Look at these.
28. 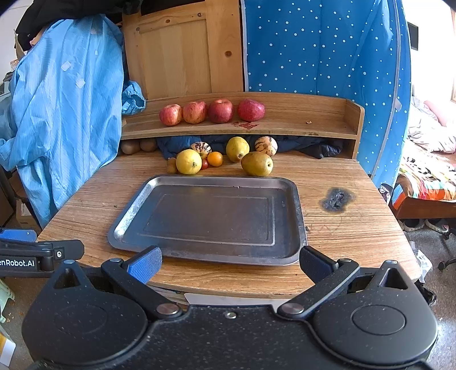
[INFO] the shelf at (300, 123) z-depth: 505mm
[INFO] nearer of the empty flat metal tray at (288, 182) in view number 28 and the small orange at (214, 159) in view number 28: the empty flat metal tray
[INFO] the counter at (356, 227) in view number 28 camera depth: 302mm
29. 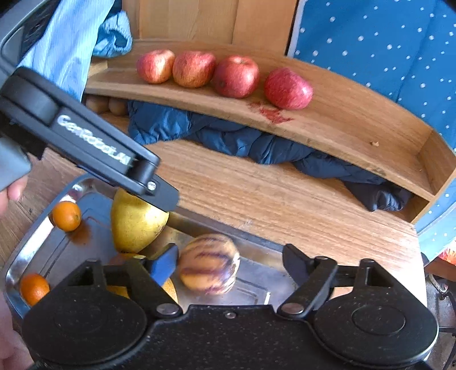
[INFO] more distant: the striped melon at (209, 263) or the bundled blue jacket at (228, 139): the bundled blue jacket
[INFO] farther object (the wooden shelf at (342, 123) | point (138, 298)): the wooden shelf at (342, 123)
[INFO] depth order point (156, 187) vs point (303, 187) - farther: point (303, 187)
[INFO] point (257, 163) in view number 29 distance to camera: 294mm
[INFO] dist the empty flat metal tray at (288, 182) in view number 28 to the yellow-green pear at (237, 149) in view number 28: 136mm
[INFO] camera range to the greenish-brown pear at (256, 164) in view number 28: 402mm
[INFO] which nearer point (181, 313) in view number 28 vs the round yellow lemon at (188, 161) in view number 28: point (181, 313) in view number 28
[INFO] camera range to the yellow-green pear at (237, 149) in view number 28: 454mm
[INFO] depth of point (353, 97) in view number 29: 264mm
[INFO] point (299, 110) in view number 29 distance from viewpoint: 284mm
